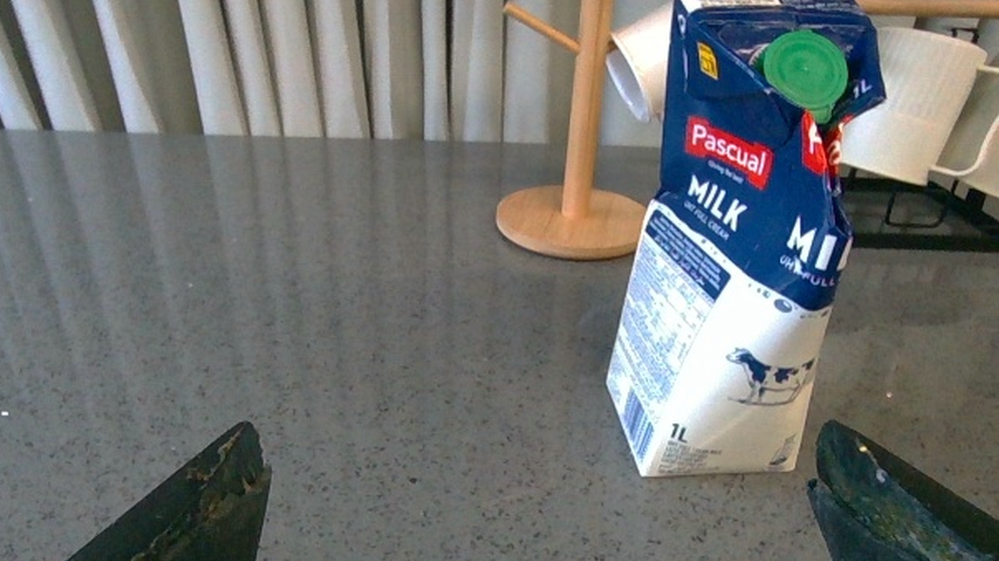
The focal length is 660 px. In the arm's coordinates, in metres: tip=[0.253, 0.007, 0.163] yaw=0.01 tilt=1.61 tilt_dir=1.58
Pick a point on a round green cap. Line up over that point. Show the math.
Round green cap: at (805, 67)
Where the gripper would land: below the picture
Gap right in the picture ≈ 0.109 m
Gap up in the picture ≈ 0.160 m
Picture right, in the arm's axes = (cos(yaw), sin(yaw)) = (cos(0.01), sin(0.01)) = (1.000, 0.010)
Picture up, in the arm's axes = (-sin(yaw), cos(yaw)) = (-0.010, 1.000)
Move = gap right × picture right + gap up × picture up = 0.109 × (1.000, 0.010) + 0.160 × (-0.010, 1.000) = (0.107, 0.161) m
Goal = tip + move = (0.253, 0.007) + (0.107, 0.161) = (0.360, 0.168) m
Length of the move = √(0.107² + 0.161²) = 0.193 m
Lined up before the move (within 0.02 m)? 0.193 ≥ 0.02, so no
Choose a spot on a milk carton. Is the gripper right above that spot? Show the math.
Milk carton: at (746, 232)
Where the gripper would land: below the picture
Gap right in the picture ≈ 0.098 m
Gap up in the picture ≈ 0.153 m
Picture right, in the arm's axes = (cos(yaw), sin(yaw)) = (cos(0.01), sin(0.01)) = (1.000, 0.010)
Picture up, in the arm's axes = (-sin(yaw), cos(yaw)) = (-0.010, 1.000)
Move = gap right × picture right + gap up × picture up = 0.098 × (1.000, 0.010) + 0.153 × (-0.010, 1.000) = (0.096, 0.154) m
Goal = tip + move = (0.253, 0.007) + (0.096, 0.154) = (0.349, 0.161) m
Length of the move = √(0.096² + 0.154²) = 0.181 m
Lined up (within 0.02 m)? 0.181 ≥ 0.02, so no
